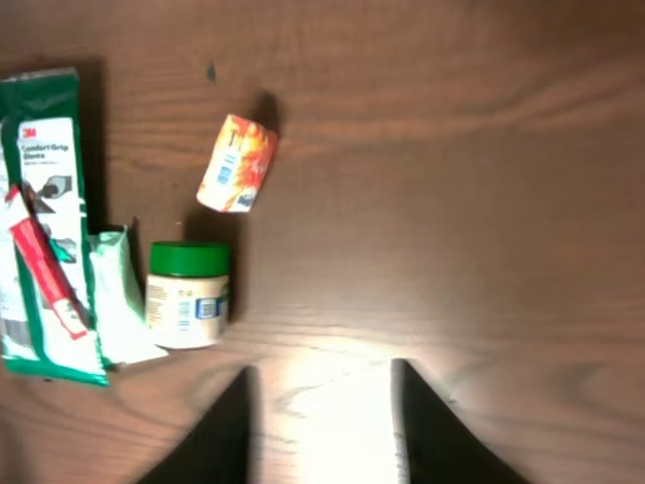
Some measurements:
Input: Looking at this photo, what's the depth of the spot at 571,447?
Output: 33.7 cm
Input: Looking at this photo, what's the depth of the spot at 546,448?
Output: 34.2 cm
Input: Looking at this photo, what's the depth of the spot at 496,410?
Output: 35.0 cm
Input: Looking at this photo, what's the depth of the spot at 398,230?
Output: 35.8 cm
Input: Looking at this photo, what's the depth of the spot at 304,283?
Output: 38.3 cm
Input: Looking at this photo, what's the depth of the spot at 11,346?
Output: 45.7 cm
